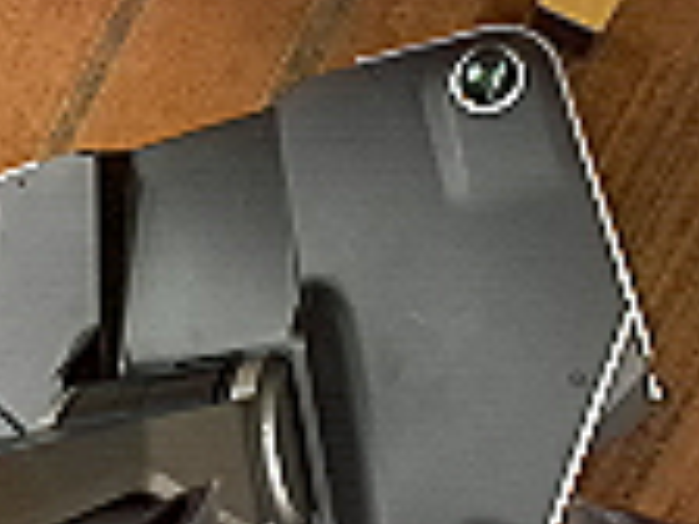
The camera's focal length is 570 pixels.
Measure the straight-line distance from the point at x=102, y=109 to the point at x=321, y=15. Use cm. Number only.
Answer: 35.7
Which is nearer in depth, the point at x=78, y=321 or the point at x=645, y=439?
Answer: point at x=78, y=321
What distance is the point at x=321, y=15 from the camera at (cm)? Number only.
Answer: 77.4
Is the point at x=271, y=502 more in the foreground than the point at x=102, y=109?
Answer: yes
Using depth, how far is the point at x=78, y=321 from the point at x=184, y=302 (cm)? Number only.
Answer: 9.8
